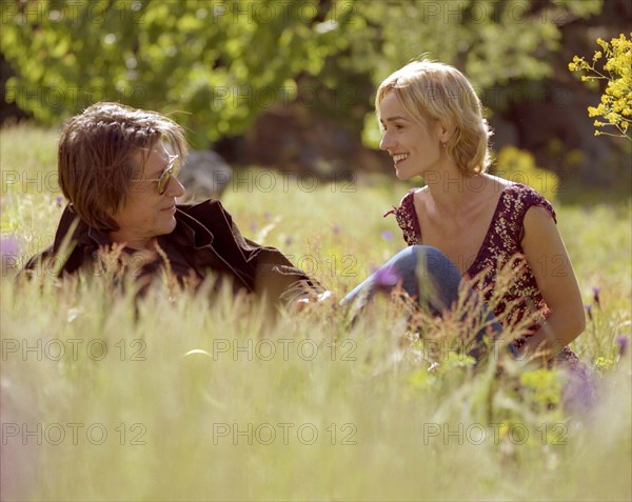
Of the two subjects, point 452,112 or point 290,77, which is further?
point 290,77

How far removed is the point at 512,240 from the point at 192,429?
3483 millimetres

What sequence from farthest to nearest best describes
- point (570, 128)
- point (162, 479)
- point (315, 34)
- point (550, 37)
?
point (570, 128) → point (550, 37) → point (315, 34) → point (162, 479)

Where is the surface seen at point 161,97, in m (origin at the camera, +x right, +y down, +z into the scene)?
(-2.16, -2.15, 26.26)

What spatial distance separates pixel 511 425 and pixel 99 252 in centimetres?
156

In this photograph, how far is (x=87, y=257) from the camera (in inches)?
256

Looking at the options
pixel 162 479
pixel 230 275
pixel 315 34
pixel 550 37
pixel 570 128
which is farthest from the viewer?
pixel 570 128

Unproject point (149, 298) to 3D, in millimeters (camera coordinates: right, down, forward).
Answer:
(-443, 126, 4988)

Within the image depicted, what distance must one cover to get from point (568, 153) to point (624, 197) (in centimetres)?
673

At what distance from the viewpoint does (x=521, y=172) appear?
102 feet

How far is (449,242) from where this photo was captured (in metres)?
7.69

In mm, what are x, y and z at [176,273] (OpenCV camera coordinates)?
(-502, 80, 6763)

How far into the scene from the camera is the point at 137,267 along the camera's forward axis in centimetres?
638

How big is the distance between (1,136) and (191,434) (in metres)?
13.7

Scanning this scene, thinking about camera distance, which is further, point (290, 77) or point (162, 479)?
point (290, 77)

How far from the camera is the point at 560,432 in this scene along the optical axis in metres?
4.67

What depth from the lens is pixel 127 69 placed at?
86.1 feet

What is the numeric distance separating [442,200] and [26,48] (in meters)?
18.0

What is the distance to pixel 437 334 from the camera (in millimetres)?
5038

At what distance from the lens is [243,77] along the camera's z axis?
1033 inches

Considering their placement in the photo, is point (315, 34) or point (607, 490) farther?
point (315, 34)

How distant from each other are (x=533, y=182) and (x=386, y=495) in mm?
26612

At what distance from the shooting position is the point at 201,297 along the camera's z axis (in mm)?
5195
